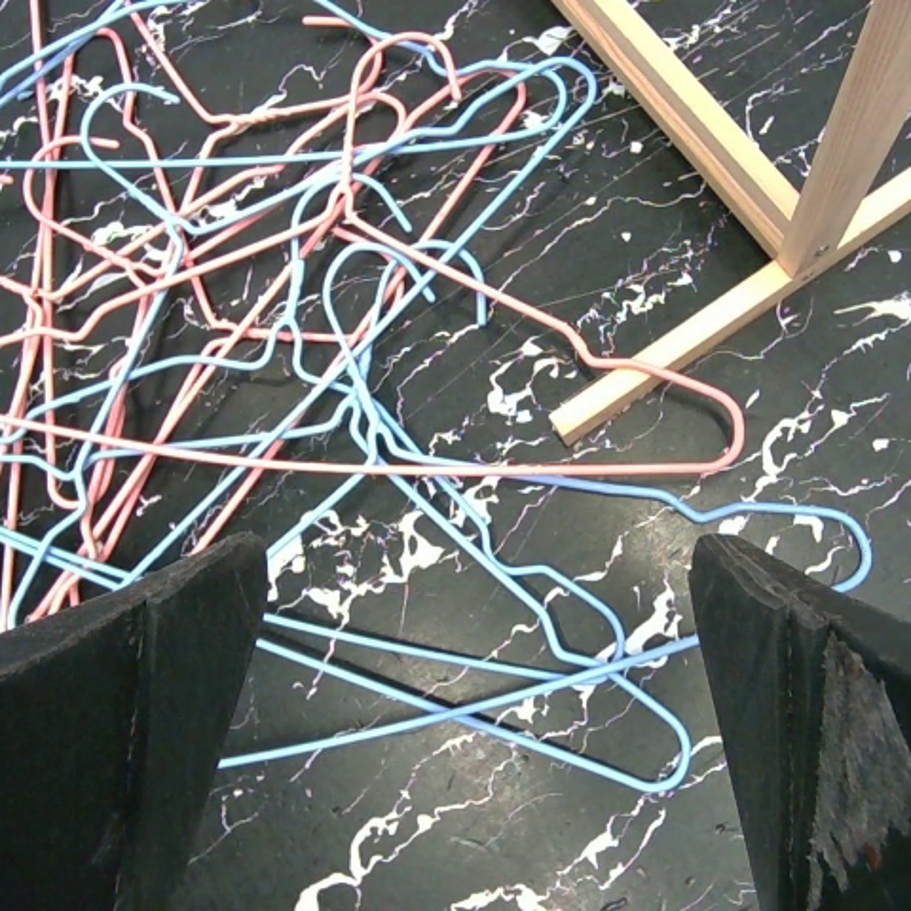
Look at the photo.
- How far are the pincers' tips from the wooden bar @ (904, 37) (cm)? No need to be exact. Number only.
= 17
- How far from the tips of my gripper is the wooden stick @ (672, 95) (cm)? No need to be exact. Number only.
= 27
- Under 11 centimetres from my fingertips to the wooden rack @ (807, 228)?
= No
